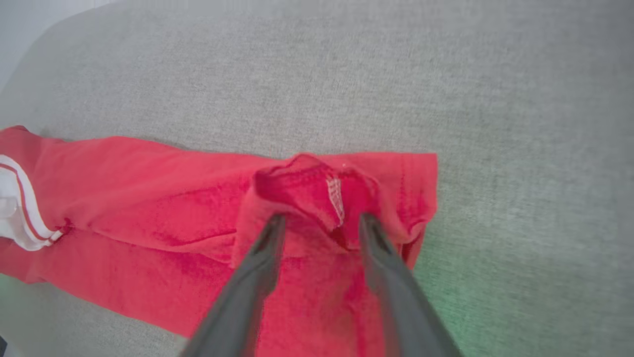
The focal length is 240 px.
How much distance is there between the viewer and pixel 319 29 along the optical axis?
19.2cm

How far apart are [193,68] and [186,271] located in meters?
0.18

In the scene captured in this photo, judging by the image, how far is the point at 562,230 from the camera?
0.12m

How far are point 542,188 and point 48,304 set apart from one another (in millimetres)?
435

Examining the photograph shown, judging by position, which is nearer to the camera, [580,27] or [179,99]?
[580,27]

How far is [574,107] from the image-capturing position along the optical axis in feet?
0.41

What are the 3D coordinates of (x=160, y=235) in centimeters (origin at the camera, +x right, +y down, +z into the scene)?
(-11.5, 4.3, 17.9)

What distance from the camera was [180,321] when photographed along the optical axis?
17.1 cm

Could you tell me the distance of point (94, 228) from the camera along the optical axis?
8.02 inches

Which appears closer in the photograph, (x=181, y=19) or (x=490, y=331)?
(x=490, y=331)

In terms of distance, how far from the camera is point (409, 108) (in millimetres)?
154

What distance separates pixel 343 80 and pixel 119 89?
10.14 inches

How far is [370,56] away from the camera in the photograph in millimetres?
171

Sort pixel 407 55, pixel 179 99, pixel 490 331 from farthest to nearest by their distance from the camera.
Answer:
pixel 179 99 > pixel 407 55 > pixel 490 331

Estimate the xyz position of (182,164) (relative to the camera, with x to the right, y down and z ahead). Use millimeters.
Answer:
(-103, -10, 189)

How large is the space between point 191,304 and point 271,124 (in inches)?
5.52

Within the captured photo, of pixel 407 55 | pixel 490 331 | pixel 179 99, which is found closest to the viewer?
pixel 490 331

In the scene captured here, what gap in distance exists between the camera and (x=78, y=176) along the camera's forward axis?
0.23 meters

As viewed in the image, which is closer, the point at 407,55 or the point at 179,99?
the point at 407,55

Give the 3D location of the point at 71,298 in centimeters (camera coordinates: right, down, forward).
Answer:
(-23.8, 11.8, 22.6)

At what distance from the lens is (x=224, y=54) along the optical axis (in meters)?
0.22

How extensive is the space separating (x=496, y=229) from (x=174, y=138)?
0.24 metres

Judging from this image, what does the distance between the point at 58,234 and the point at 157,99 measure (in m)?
0.16
